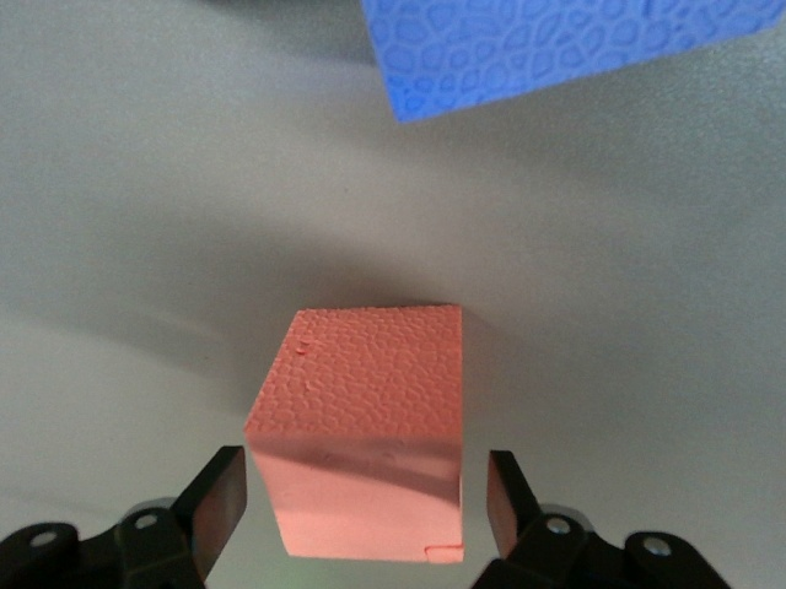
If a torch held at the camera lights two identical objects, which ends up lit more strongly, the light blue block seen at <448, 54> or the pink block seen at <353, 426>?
the light blue block
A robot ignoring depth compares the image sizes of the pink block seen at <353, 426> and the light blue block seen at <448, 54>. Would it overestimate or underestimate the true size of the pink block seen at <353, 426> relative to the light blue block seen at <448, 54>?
underestimate
